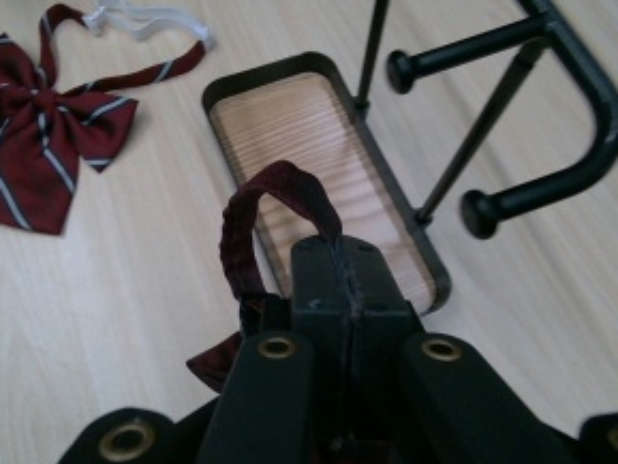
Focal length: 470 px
estimated depth of pixel (452, 33): 0.390 meters
depth at pixel (400, 5): 0.396 meters
lens-to-pixel (309, 69) distance: 0.348 meters
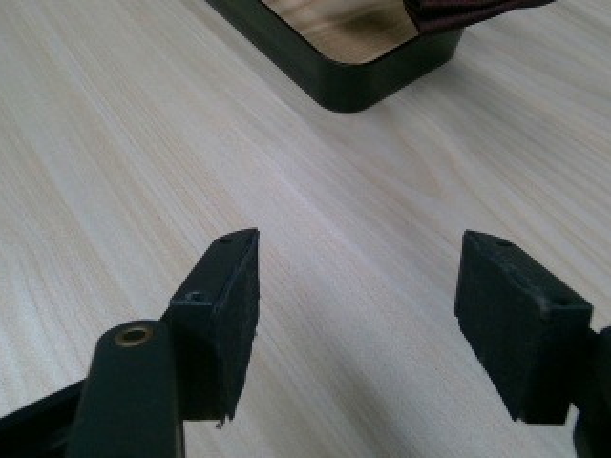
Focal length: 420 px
estimated depth of pixel (344, 256): 0.170 meters
depth at pixel (195, 407): 0.073 meters
lens-to-pixel (556, 35) distance: 0.246 meters
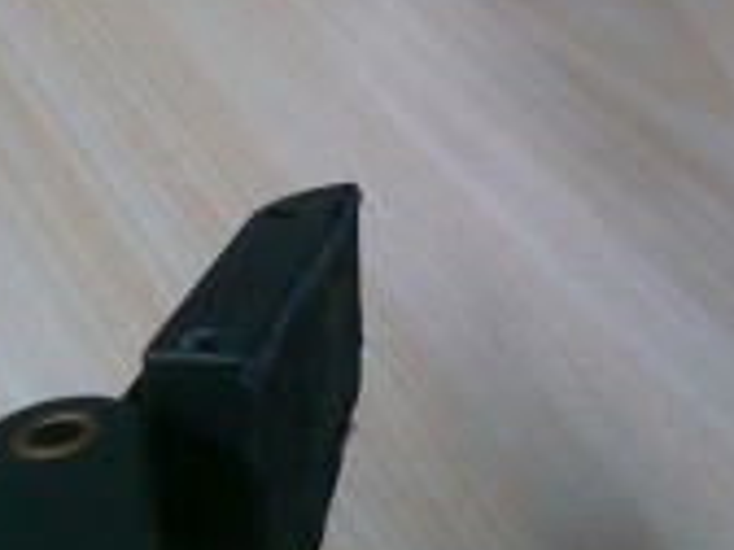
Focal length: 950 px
estimated depth of pixel (404, 517): 0.149 meters
depth at pixel (495, 98): 0.177 meters
lens-to-pixel (19, 189) distance: 0.179 meters
